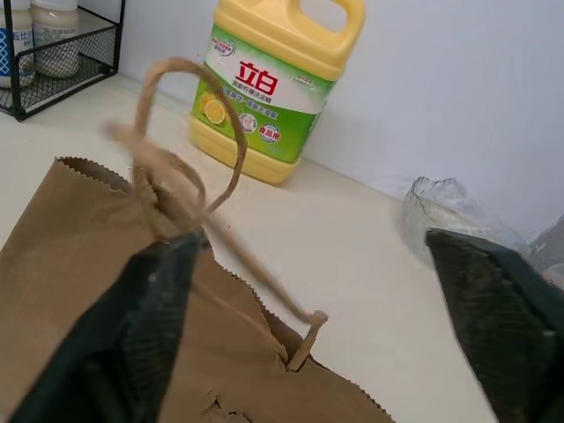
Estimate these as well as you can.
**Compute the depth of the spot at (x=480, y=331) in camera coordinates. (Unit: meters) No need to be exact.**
0.07

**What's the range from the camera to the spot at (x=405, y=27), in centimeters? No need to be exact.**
44

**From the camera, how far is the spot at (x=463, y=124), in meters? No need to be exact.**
0.49

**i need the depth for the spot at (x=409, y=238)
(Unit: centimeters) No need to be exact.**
46

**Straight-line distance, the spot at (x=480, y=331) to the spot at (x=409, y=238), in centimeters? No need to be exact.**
41

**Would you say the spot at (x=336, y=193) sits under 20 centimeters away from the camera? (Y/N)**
N

